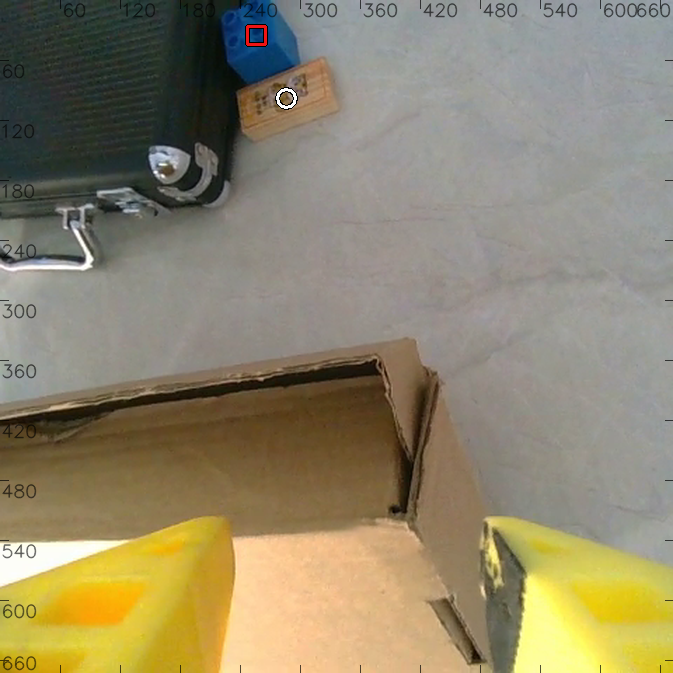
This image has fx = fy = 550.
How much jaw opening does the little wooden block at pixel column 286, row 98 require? 0.033 m
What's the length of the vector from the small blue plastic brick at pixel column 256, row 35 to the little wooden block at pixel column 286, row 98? 0.037 m
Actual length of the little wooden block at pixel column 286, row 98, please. 0.061 m
